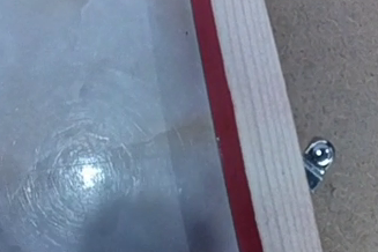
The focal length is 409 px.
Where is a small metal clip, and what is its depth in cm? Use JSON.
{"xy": [318, 159], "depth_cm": 11.3}
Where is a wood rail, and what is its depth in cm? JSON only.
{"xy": [258, 126], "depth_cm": 10.0}
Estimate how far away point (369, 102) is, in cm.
12.2
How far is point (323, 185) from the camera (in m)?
0.112
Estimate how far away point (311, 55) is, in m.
0.119
